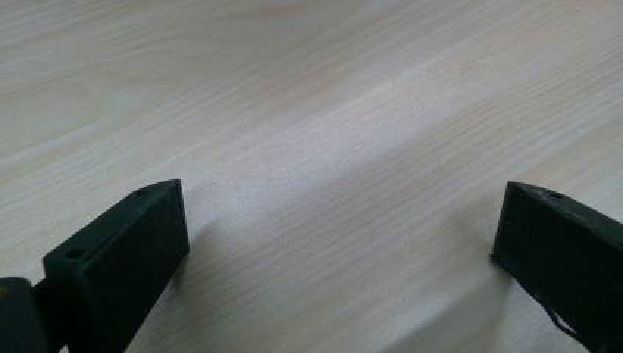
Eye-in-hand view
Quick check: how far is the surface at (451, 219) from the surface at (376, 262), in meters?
0.029

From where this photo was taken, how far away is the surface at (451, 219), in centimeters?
10.2

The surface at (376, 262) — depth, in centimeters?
9.7

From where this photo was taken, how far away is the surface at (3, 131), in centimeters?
12.0

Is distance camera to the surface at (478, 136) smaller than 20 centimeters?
yes

